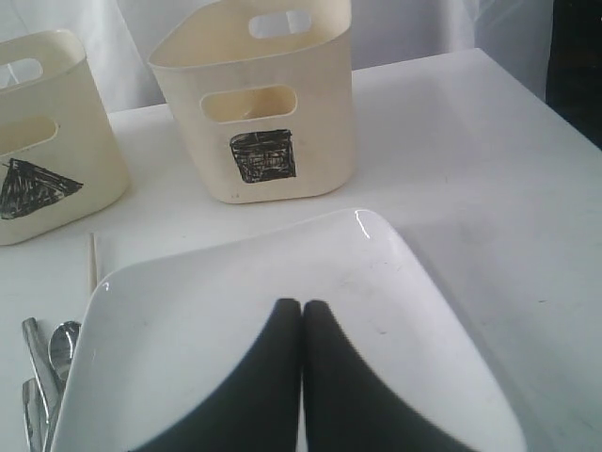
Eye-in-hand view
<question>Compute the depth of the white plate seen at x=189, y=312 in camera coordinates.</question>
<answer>0.361 metres</answer>
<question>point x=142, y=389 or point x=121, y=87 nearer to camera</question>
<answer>Point x=142, y=389</answer>
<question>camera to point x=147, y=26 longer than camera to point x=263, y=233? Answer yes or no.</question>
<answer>Yes</answer>
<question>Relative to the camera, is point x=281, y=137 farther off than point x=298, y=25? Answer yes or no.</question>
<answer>No</answer>
